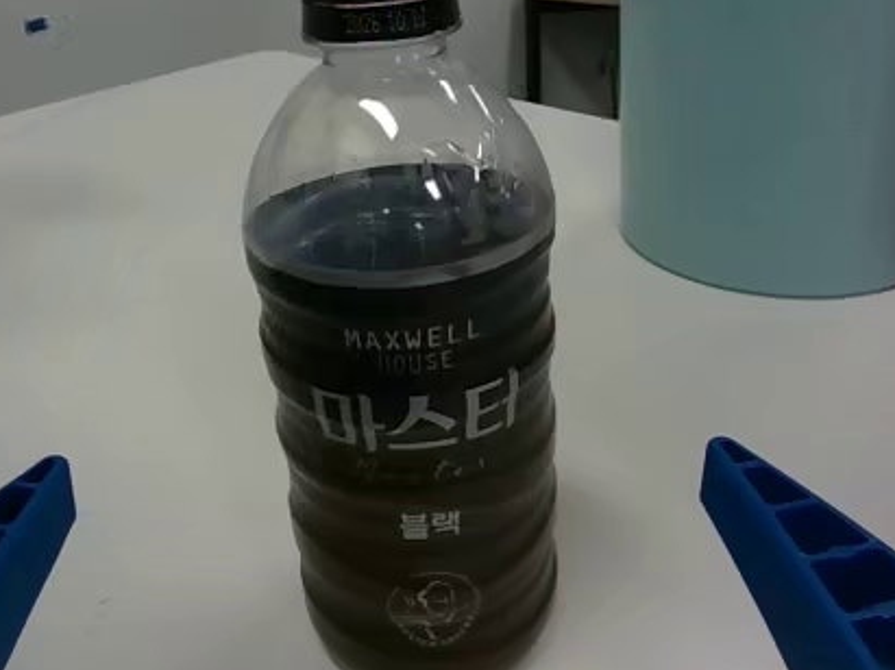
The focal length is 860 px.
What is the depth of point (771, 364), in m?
0.330
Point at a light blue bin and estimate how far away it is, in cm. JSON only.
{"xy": [767, 18], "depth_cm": 33.1}
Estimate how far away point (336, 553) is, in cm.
19.9
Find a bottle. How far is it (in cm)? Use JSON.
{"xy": [397, 240], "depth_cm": 16.1}
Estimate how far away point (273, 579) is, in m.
0.253
